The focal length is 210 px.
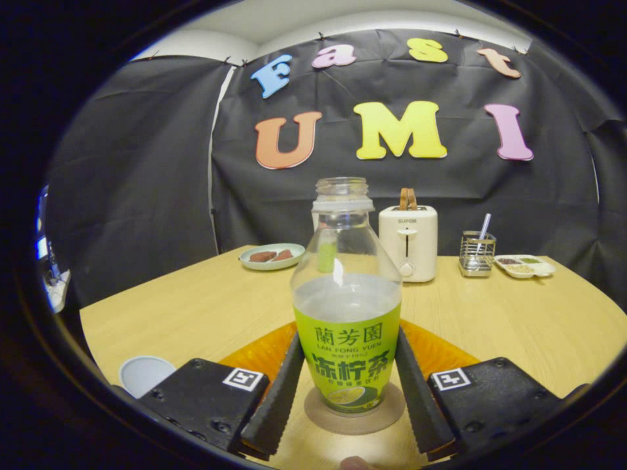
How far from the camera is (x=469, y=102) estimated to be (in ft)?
1.44

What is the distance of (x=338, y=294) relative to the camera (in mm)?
96

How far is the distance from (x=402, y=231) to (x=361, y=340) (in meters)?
0.32

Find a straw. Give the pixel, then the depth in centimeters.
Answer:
(484, 227), 38.5 centimeters

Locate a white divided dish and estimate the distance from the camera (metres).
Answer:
[525,266], 0.301 metres

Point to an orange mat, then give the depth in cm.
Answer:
(255, 356), 9.4 cm

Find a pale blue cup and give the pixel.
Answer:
(144,374)

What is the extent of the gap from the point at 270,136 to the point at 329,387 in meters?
0.95

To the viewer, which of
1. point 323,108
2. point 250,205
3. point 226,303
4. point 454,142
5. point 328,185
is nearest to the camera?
point 328,185

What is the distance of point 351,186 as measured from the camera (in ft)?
0.35

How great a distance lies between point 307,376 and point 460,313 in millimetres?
246

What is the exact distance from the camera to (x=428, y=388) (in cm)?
5.3

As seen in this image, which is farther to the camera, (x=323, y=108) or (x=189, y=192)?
(x=189, y=192)

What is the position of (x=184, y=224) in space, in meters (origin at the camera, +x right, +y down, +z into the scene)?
(-0.644, -0.063, 0.891)

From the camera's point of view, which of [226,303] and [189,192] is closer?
[226,303]

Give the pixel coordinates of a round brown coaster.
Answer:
(385, 412)

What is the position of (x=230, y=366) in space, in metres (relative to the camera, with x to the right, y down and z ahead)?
(-0.044, 0.070, 0.075)

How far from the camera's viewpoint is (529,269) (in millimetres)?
278

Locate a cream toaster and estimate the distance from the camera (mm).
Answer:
(409, 242), 368 mm

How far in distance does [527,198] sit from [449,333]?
2.095 ft

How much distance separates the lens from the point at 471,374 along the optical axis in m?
0.05

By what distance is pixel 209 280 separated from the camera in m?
0.52

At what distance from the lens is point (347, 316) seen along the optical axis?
91mm
